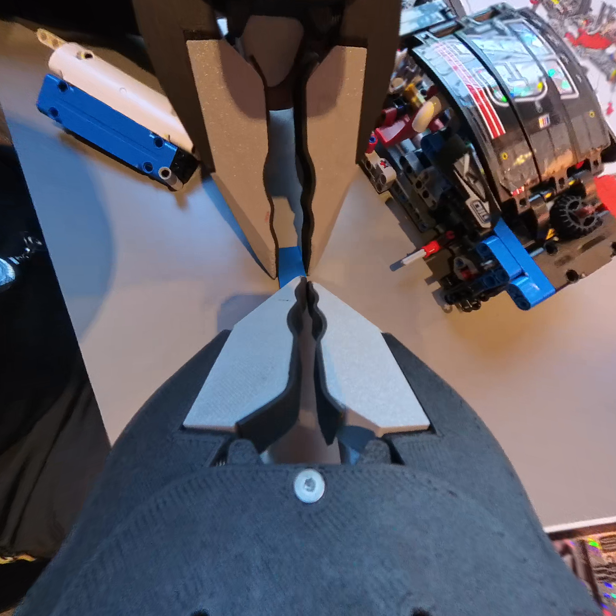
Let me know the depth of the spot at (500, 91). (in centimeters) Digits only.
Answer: 11.8
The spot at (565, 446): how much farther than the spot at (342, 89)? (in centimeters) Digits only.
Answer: 4.8
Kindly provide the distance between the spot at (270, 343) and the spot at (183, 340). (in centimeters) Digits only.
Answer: 8.6
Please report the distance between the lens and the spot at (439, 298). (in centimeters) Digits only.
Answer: 16.9
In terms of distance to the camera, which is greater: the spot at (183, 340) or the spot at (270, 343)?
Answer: spot at (183, 340)
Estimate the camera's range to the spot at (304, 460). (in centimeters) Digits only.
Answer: 14.2
